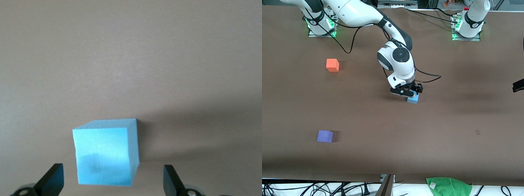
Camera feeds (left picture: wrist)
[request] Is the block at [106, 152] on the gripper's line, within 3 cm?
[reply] yes
